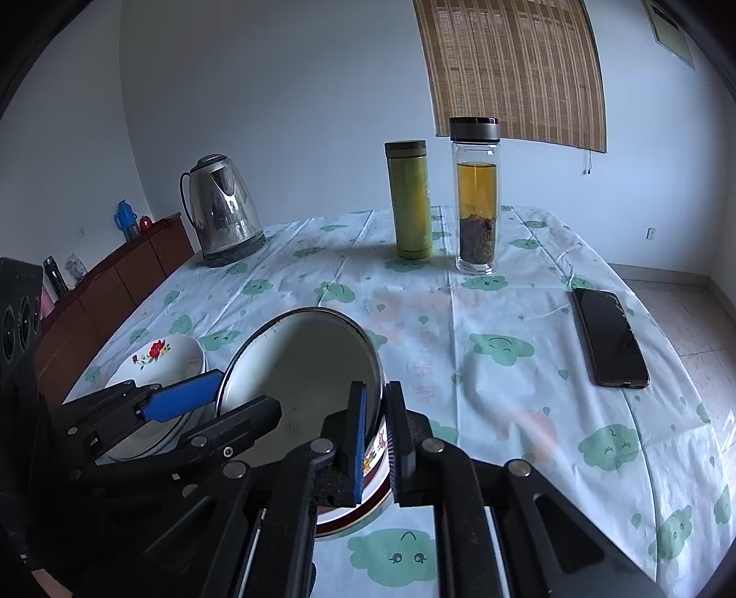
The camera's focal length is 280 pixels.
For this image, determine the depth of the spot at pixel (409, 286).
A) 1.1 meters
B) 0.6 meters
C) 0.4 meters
C
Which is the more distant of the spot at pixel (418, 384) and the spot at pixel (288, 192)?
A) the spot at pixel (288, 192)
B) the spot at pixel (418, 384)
A
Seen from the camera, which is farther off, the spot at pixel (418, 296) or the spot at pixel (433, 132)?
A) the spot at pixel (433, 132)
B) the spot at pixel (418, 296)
A
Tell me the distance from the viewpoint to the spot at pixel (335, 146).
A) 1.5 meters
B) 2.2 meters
A
